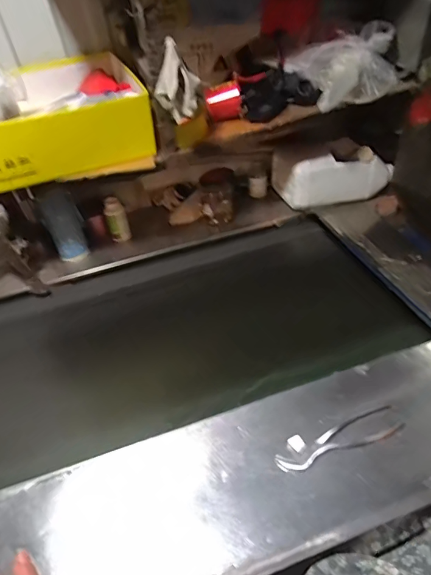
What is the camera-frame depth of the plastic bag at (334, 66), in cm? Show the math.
Opposite edges: (284, 70), (394, 29)
Real span parallel to the image plane ≈ 23.6 cm
Apparent span = sqrt((394 - 284)^2 + (70 - 29)^2) = 117 px
Focal length ≈ 430 px
Distance = focal length * real span / apparent span = 430 * 23.6 / 117 = 86.7 cm
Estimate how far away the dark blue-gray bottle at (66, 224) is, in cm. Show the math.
Opposite edges: (47, 190), (81, 259)
Real span parallel to the image plane ≈ 17.9 cm
Apparent span = sqrt((81 - 47)^2 + (259 - 190)^2) = 77 px
Distance = focal length * real span / apparent span = 430 * 17.9 / 77 = 100.0 cm
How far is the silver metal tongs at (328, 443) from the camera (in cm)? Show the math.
Opposite edges: (280, 469), (400, 422)
Real span parallel to the image plane ≈ 19.4 cm
Apparent span = sqrt((400 - 280)^2 + (469 - 422)^2) = 129 px
Distance = focal length * real span / apparent span = 430 * 19.4 / 129 = 64.7 cm
